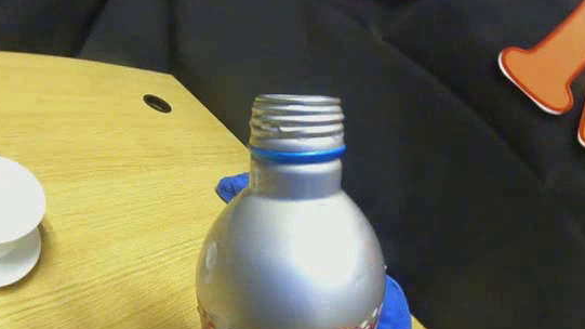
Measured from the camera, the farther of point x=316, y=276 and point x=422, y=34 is point x=422, y=34.
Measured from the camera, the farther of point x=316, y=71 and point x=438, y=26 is point x=316, y=71.
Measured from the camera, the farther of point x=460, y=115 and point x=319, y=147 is point x=460, y=115.
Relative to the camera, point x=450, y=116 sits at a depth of 47.9 cm.
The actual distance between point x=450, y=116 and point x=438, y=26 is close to 15.1 cm.
